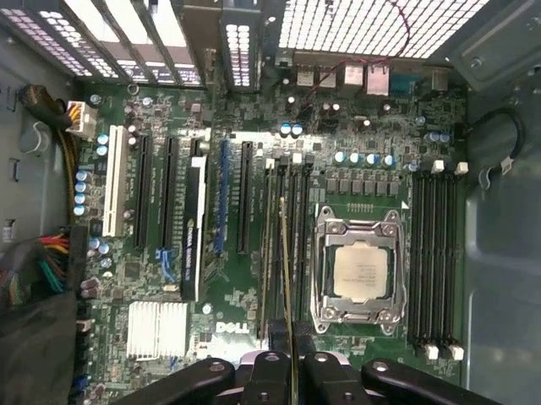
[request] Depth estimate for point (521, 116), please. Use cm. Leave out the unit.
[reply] 22.8
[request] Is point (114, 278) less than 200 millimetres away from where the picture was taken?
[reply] No
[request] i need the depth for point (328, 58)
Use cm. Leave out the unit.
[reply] 25.1
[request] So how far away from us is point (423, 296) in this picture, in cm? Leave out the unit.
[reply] 27.4
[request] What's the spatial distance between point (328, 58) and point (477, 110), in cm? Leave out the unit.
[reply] 13.1
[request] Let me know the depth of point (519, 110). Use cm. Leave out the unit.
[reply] 22.9
